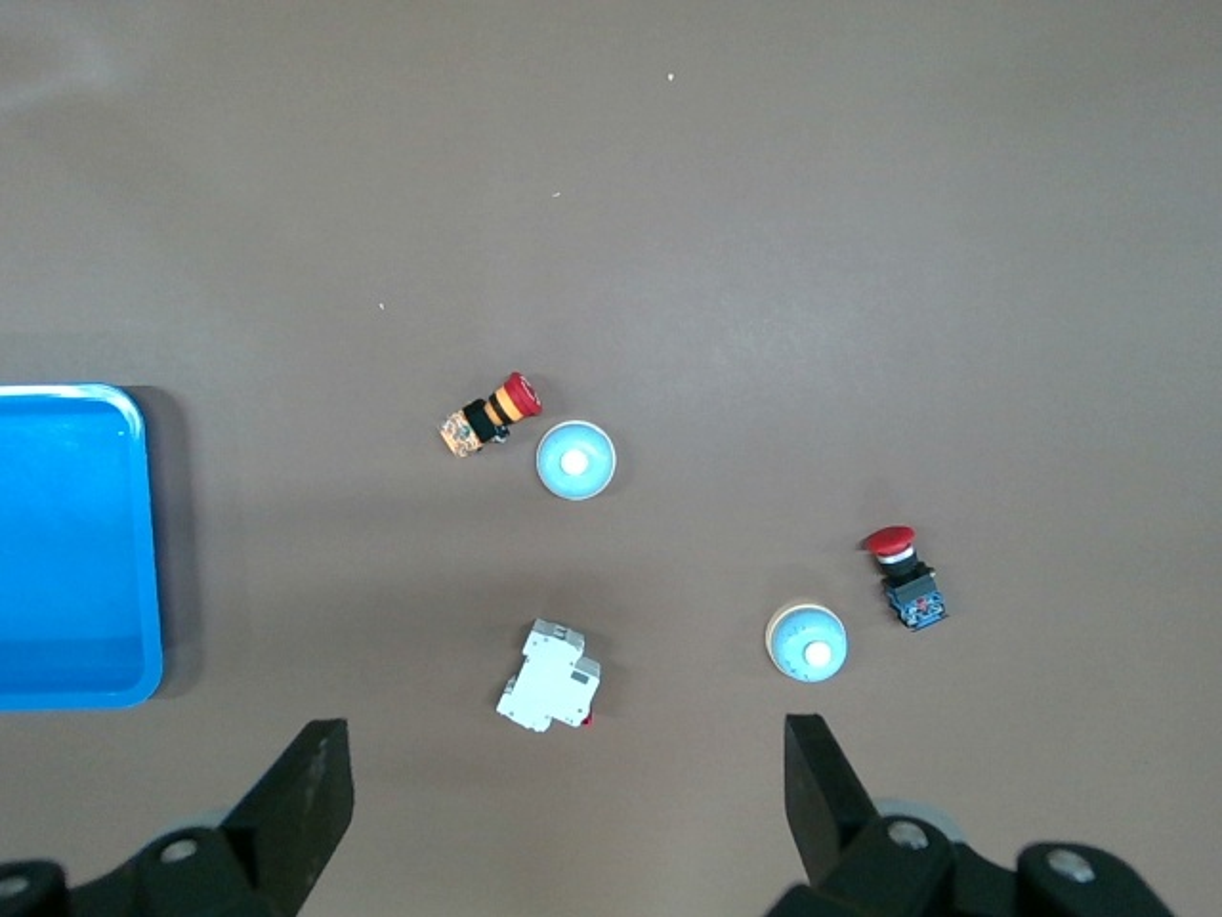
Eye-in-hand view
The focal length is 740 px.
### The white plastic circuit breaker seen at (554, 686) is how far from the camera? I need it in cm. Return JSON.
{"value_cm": 58.7}

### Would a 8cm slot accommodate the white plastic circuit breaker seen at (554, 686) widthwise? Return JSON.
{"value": true}

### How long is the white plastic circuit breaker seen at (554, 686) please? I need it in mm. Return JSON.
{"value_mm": 83}

